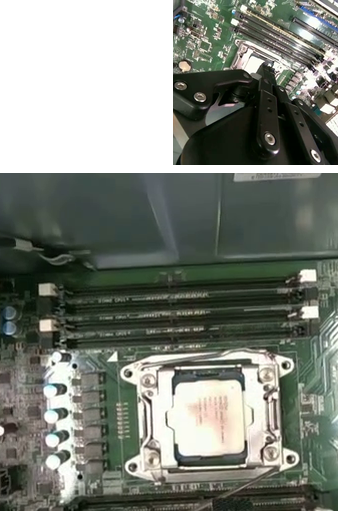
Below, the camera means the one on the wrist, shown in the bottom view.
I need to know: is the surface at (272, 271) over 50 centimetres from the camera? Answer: No
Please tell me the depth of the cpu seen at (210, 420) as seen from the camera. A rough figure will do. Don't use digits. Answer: Twenty-three centimetres
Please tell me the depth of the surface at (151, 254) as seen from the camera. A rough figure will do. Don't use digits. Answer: Twenty-two centimetres
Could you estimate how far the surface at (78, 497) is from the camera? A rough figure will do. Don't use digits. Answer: Twenty-four centimetres
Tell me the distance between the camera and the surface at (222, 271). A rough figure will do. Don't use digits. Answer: Twenty-four centimetres
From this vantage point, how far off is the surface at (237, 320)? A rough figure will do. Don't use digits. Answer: Twenty-three centimetres
